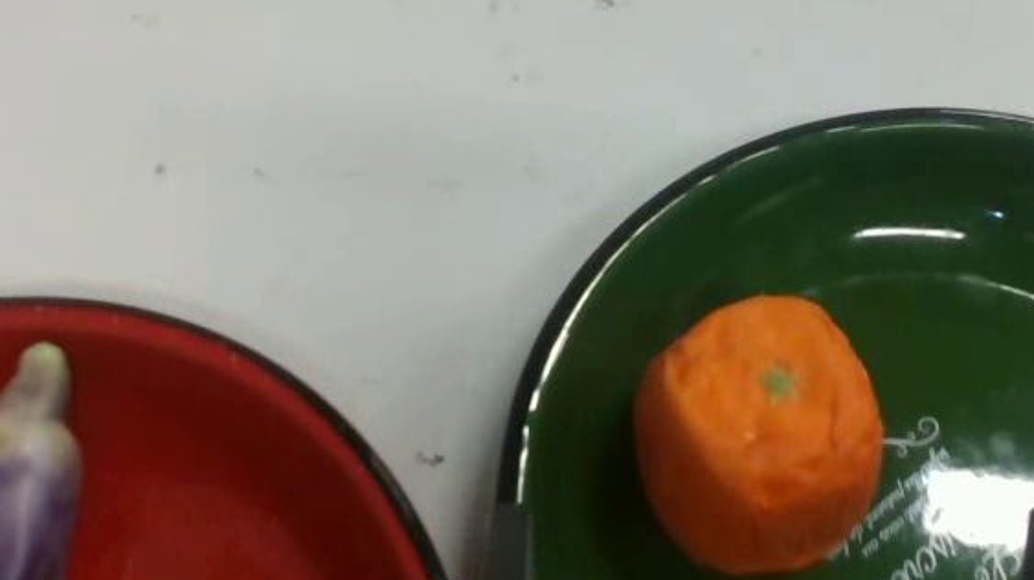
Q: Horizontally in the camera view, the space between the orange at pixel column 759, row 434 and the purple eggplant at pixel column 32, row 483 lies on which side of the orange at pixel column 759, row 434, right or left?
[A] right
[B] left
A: B
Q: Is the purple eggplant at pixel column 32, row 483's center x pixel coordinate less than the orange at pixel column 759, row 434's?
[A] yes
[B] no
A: A
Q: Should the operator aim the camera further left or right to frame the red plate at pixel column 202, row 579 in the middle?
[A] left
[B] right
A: A
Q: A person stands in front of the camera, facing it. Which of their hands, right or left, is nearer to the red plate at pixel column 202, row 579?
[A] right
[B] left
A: A
